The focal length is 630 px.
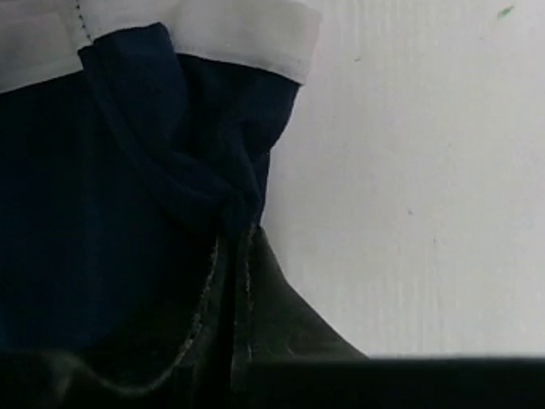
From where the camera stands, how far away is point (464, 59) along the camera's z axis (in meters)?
0.177

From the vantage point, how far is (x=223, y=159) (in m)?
0.154

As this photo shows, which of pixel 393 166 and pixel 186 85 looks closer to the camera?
pixel 186 85

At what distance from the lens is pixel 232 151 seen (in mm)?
153

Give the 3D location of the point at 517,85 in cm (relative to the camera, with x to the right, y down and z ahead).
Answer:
(7.0, -3.4, 18.0)

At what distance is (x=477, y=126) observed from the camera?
0.592 ft

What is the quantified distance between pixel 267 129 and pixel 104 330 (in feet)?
0.227

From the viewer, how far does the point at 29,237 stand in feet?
0.541

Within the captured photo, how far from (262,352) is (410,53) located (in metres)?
0.120

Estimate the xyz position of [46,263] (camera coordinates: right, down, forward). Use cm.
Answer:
(-6.0, 1.5, 16.6)

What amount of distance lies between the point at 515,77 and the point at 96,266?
0.422 ft

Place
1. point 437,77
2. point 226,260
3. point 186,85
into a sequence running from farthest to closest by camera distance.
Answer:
point 437,77 > point 186,85 > point 226,260

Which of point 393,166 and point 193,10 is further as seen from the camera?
point 393,166

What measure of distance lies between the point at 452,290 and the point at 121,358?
13.3cm

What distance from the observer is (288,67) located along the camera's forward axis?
0.157 metres

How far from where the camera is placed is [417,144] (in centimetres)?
17.9

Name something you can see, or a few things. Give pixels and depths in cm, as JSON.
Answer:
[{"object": "navy underwear", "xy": [67, 204], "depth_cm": 16.4}]

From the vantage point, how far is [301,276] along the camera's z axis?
0.181 meters
